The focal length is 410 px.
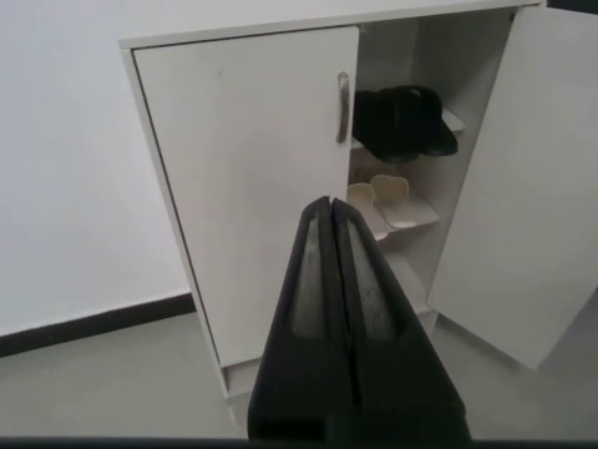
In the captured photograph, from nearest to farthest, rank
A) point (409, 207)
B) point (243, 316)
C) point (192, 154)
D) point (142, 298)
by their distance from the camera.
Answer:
point (192, 154) < point (243, 316) < point (409, 207) < point (142, 298)

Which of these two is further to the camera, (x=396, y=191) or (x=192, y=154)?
(x=396, y=191)

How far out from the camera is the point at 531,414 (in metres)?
0.816

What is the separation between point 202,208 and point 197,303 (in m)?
0.168

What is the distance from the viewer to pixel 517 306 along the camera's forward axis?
0.682 metres

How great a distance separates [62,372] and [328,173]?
0.755 metres

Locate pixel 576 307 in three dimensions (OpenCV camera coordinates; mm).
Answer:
(412, 123, 608)

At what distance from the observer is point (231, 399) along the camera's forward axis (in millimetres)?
836

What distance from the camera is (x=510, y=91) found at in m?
0.527

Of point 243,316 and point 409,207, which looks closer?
point 243,316

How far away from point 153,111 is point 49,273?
1.911 feet

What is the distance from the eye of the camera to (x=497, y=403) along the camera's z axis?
0.833 m

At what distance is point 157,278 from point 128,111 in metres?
0.388

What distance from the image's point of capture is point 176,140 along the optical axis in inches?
16.52

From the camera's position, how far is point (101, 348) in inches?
35.90

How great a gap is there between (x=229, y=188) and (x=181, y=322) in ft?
1.920

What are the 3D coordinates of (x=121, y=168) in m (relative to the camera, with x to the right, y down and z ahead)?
(-0.308, -0.096, 0.712)

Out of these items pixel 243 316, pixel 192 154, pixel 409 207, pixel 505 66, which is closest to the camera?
pixel 192 154

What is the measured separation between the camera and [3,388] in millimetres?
849

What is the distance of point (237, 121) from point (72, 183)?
0.427m

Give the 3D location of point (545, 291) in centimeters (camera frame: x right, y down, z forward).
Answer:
(37.9, 10.3, 63.2)

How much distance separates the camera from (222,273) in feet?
1.868
